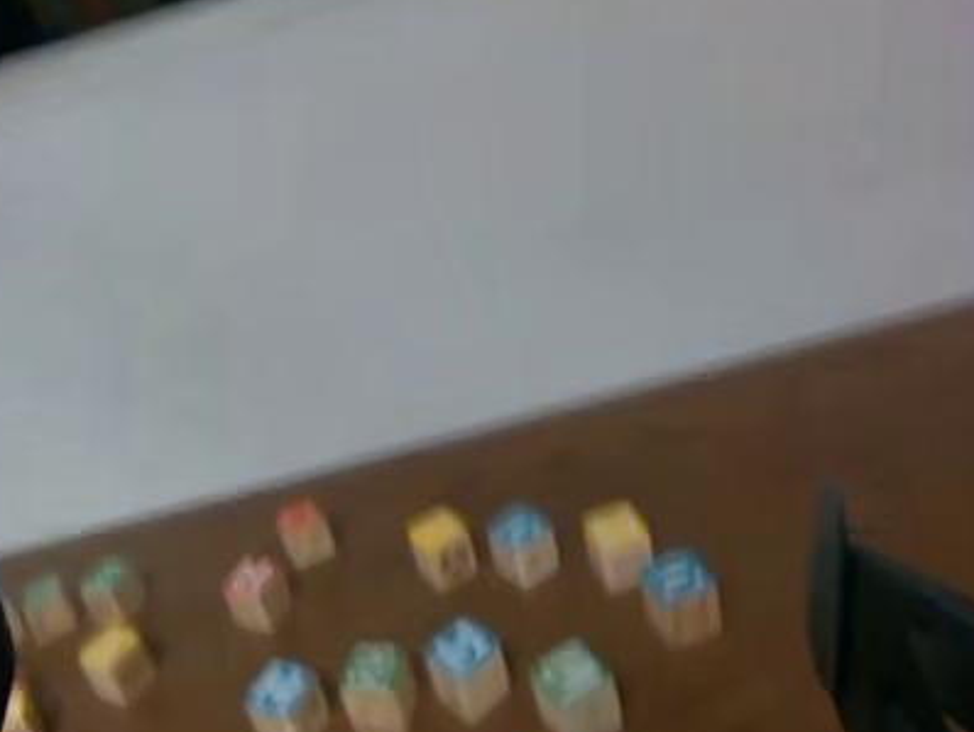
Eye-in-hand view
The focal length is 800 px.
Query: Depth to the yellow-topped cube at [439, 534], please. Answer in cm.
Result: approximately 50.9 cm
Query: In the real world, how wide is the pale yellow cube at [620, 544] in cm?
Result: approximately 3.7 cm
